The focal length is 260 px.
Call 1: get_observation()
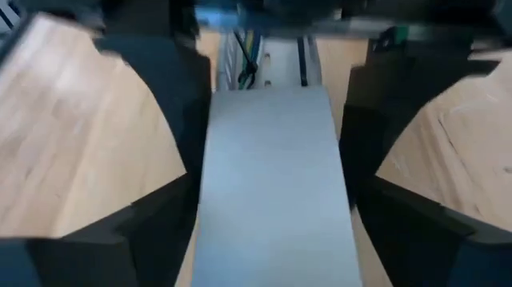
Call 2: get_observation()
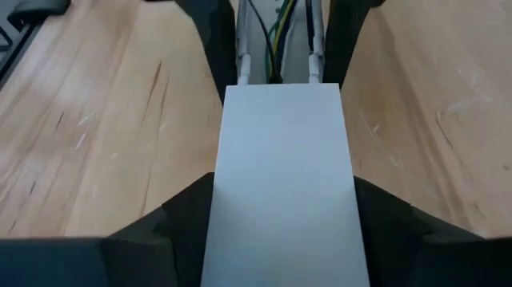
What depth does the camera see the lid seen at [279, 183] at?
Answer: Approx. 9.1 cm.
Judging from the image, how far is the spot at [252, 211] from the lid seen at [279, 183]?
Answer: Approx. 1.4 cm.
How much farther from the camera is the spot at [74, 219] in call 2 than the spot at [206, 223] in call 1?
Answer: 6.4 cm.
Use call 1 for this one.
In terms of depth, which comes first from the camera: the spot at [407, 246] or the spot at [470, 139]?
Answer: The spot at [407, 246].
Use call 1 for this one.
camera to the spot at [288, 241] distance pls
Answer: Approx. 7.8 cm.
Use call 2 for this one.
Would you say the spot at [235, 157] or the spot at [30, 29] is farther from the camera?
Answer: The spot at [30, 29].
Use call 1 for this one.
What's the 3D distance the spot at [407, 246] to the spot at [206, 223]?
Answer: Approx. 6.1 cm.
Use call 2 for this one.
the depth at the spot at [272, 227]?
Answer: Approx. 8.3 cm.
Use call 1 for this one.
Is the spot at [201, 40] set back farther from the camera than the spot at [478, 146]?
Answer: Yep.
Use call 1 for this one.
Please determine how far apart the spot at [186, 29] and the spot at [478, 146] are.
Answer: Approx. 16.5 cm.
